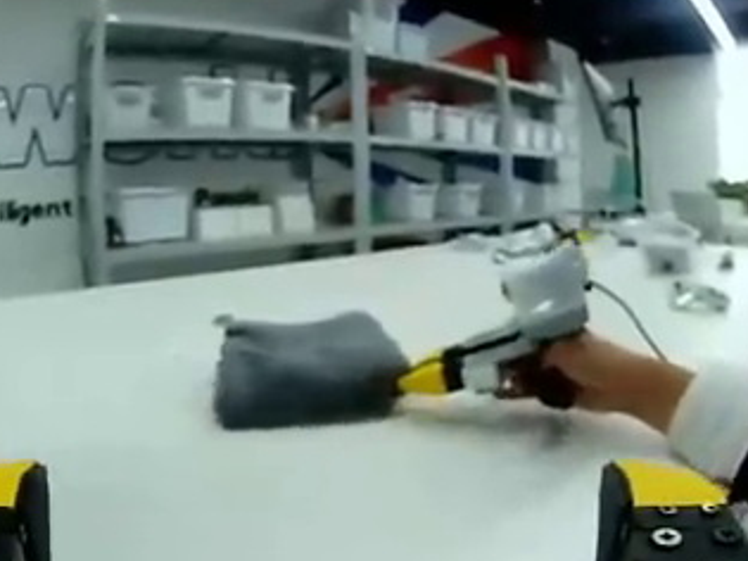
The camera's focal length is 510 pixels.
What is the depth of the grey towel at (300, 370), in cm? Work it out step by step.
Physical size: about 18.4 cm
Edges: (217, 375), (407, 364)
Size in the image = sqrt((407 - 217)^2 + (375 - 364)^2) = 190 px
Distance from the camera = focal length * physical size / size in the image = 510 * 18.4 / 190 = 49.4 cm
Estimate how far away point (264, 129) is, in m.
2.526
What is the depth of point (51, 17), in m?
2.385
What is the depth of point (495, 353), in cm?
41.8
